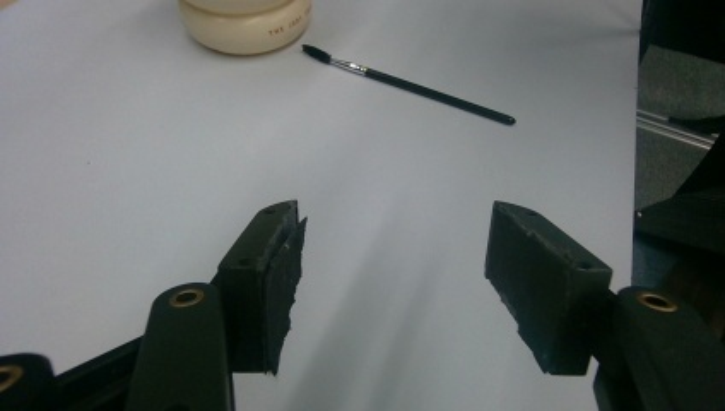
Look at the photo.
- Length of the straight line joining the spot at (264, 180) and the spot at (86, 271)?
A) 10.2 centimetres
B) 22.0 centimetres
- A
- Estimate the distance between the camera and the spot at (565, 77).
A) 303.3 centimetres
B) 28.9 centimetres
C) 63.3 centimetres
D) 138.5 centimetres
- B
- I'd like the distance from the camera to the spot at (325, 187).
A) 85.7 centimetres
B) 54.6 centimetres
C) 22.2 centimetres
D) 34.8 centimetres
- C
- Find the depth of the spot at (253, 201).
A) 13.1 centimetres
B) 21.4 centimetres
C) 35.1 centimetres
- B
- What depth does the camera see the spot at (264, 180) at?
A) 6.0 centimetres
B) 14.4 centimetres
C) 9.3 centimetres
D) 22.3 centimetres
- D
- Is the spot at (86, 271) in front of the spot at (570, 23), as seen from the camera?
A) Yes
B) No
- A
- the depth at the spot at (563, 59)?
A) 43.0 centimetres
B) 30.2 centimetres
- B
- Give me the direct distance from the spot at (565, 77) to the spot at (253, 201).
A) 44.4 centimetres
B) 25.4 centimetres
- B
